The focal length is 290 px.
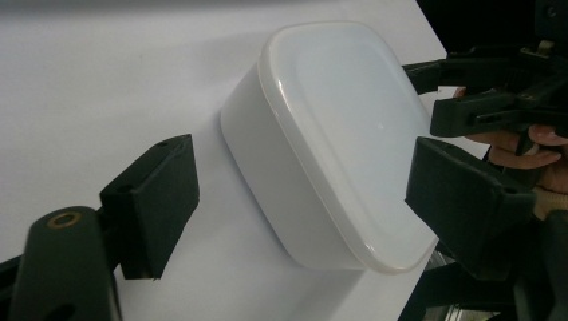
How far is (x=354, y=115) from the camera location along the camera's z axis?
0.14m

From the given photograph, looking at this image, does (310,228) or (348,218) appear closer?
(348,218)

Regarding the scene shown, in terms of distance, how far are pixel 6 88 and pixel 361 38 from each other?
0.564 ft

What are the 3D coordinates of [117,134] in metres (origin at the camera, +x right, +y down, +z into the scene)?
(-0.079, -0.012, 0.137)

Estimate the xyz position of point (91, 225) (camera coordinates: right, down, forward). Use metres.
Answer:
(-0.042, 0.014, 0.063)

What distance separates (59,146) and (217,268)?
0.09 m

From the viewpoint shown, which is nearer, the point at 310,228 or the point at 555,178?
the point at 310,228

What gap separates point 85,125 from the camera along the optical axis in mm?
130

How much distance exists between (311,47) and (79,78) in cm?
10.9

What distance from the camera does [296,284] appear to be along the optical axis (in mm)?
166

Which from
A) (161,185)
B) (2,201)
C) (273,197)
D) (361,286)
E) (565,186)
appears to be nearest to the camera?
(161,185)

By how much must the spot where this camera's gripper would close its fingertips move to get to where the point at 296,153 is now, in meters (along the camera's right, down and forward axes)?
(0.001, 0.001, 0.014)

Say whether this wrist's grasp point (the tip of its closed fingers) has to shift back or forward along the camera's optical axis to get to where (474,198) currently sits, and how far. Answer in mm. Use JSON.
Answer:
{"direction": "back", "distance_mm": 33}

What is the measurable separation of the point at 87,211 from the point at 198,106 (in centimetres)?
10.9

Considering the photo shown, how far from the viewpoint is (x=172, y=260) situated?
0.13 m

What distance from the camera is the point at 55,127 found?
0.12m

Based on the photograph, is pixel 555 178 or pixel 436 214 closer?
pixel 436 214

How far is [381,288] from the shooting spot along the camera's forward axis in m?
0.20

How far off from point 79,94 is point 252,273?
0.12m

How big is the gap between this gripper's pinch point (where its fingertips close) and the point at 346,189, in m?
0.03

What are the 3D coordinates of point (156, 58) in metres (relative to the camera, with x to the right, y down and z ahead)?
(-0.071, -0.057, 0.161)

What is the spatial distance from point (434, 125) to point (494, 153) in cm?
10.1

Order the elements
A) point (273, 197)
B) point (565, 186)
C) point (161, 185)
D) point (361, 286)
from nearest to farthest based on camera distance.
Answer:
point (161, 185)
point (273, 197)
point (361, 286)
point (565, 186)

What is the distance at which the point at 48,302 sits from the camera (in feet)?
0.15

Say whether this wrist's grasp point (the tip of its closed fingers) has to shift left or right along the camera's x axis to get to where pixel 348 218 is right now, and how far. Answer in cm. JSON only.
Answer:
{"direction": "right", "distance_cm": 2.2}

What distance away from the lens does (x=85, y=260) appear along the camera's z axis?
0.177ft

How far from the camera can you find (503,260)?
0.07 meters
